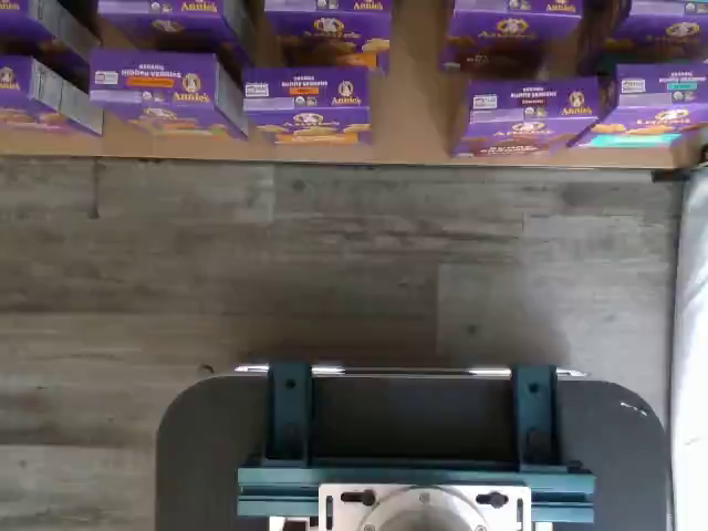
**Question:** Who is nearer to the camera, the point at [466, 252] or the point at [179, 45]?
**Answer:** point at [179, 45]

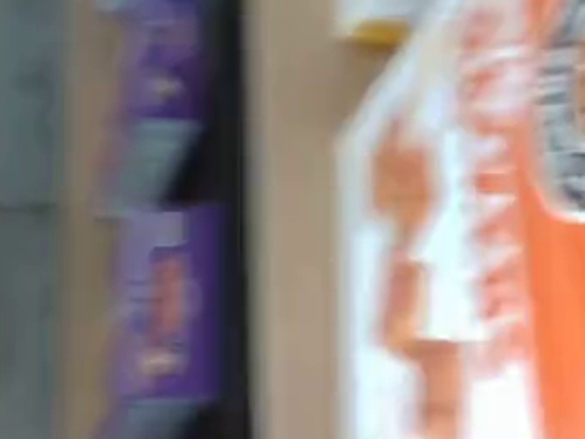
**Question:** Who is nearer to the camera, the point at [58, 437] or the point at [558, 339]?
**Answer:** point at [558, 339]

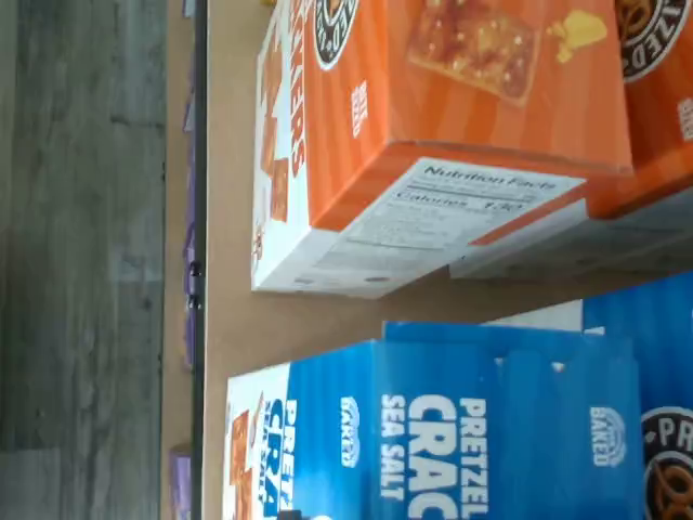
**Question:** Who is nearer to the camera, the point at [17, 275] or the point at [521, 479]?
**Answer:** point at [521, 479]

